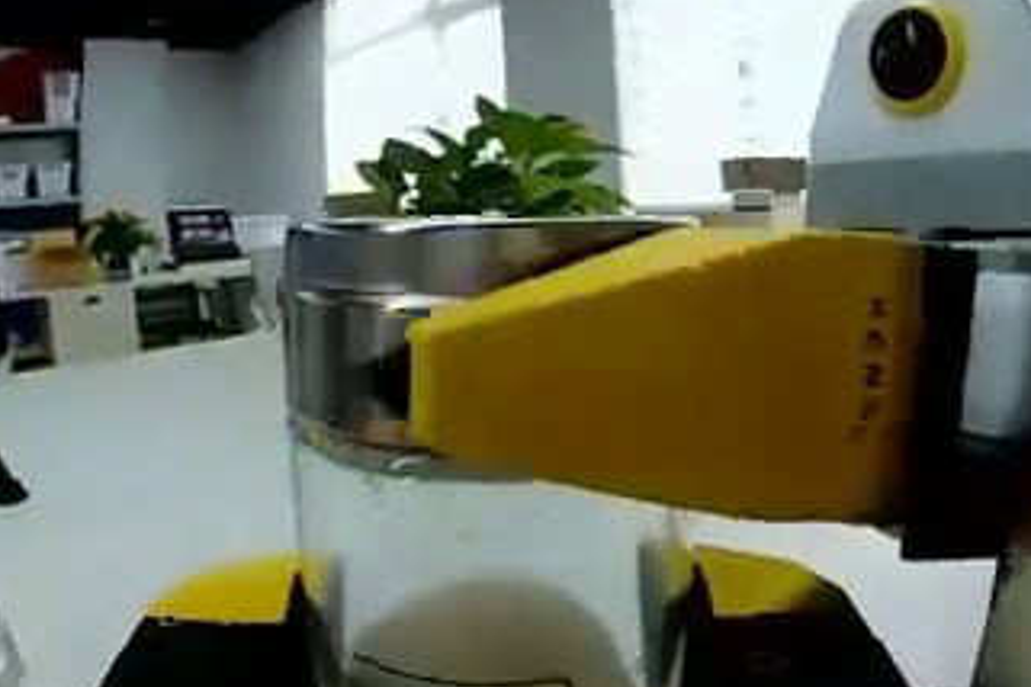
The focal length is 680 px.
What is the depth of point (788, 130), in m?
2.216
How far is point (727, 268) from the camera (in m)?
0.053
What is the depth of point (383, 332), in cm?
6.9
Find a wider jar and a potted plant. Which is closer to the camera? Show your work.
Wider jar: pixel (499, 611), depth: about 7.2 cm
Potted plant: pixel (515, 168), depth: about 91.0 cm
Depths: 7.2 < 91.0
Closer to the camera: wider jar
